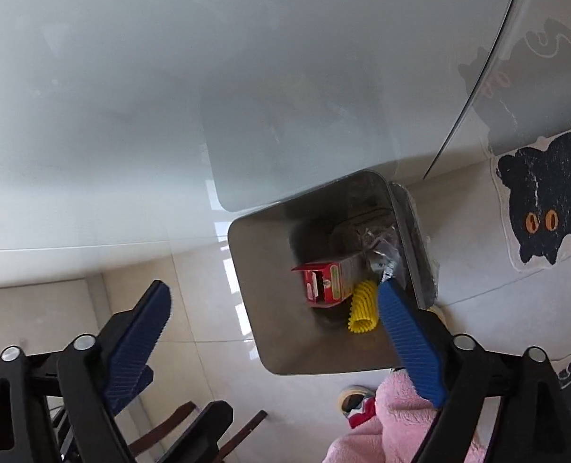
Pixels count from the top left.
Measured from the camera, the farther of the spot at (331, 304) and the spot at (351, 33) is the spot at (331, 304).
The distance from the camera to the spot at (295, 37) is 0.064 metres.
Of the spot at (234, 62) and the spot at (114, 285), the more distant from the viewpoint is the spot at (114, 285).
